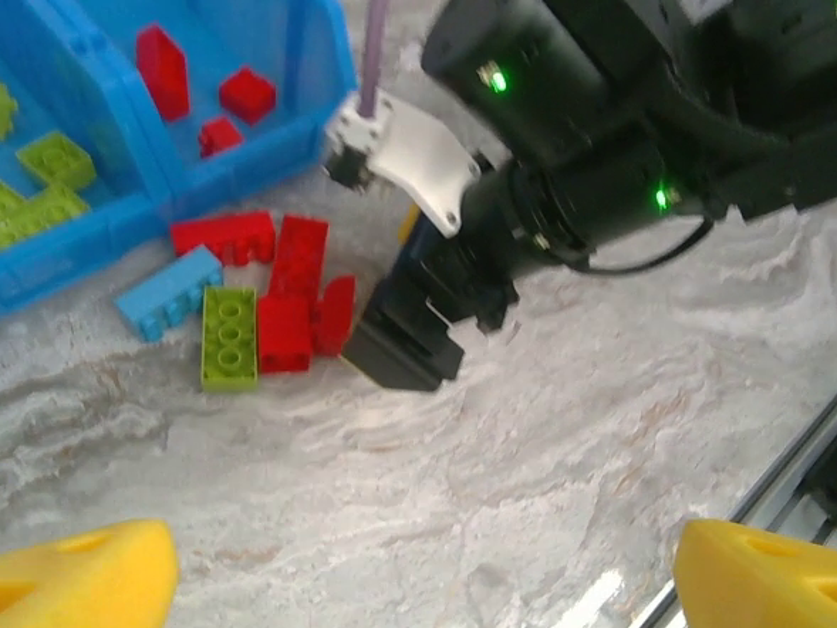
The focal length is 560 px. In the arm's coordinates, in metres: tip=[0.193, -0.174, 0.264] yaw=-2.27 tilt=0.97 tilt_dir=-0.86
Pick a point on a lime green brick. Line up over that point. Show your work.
Lime green brick: at (230, 326)
Going straight down, the gripper lands at: (319, 615)
Offset right in the picture ~ -0.071 m
Offset up in the picture ~ 0.159 m
Picture right, in the arm's axes = (cos(yaw), sin(yaw)) = (cos(-2.27), sin(-2.27)) = (-0.644, -0.765)
Picture up, in the arm's axes = (-sin(yaw), cos(yaw)) = (0.765, -0.644)
Move = offset right * picture right + offset up * picture up = -0.071 * (-0.644, -0.765) + 0.159 * (0.765, -0.644) = (0.167, -0.048) m
Goal = tip + move = (0.193, -0.174) + (0.167, -0.048) = (0.360, -0.222) m
Distance to move = sqrt(0.167**2 + (-0.048)**2) = 0.174 m
Lined up before the move (within 0.02 m)? 0.174 >= 0.02, so no
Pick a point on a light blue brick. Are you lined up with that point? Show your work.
Light blue brick: at (155, 306)
Going straight down, the gripper lands at: (319, 615)
Offset right in the picture ~ -0.113 m
Offset up in the picture ~ 0.160 m
Picture right, in the arm's axes = (cos(yaw), sin(yaw)) = (cos(-2.27), sin(-2.27)) = (-0.644, -0.765)
Picture up, in the arm's axes = (-sin(yaw), cos(yaw)) = (0.765, -0.644)
Move = offset right * picture right + offset up * picture up = -0.113 * (-0.644, -0.765) + 0.160 * (0.765, -0.644) = (0.195, -0.017) m
Goal = tip + move = (0.193, -0.174) + (0.195, -0.017) = (0.388, -0.191) m
Distance to move = sqrt(0.195**2 + (-0.017)**2) = 0.196 m
Lined up (within 0.02 m)? 0.196 >= 0.02, so no
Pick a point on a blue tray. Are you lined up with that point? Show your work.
Blue tray: at (63, 53)
Going straight down, the gripper lands at: (319, 615)
Offset right in the picture ~ -0.172 m
Offset up in the picture ~ 0.267 m
Picture right, in the arm's axes = (cos(yaw), sin(yaw)) = (cos(-2.27), sin(-2.27)) = (-0.644, -0.765)
Picture up, in the arm's axes = (-sin(yaw), cos(yaw)) = (0.765, -0.644)
Move = offset right * picture right + offset up * picture up = -0.172 * (-0.644, -0.765) + 0.267 * (0.765, -0.644) = (0.315, -0.040) m
Goal = tip + move = (0.193, -0.174) + (0.315, -0.040) = (0.508, -0.214) m
Distance to move = sqrt(0.315**2 + (-0.040)**2) = 0.318 m
Lined up (within 0.02 m)? 0.318 >= 0.02, so no
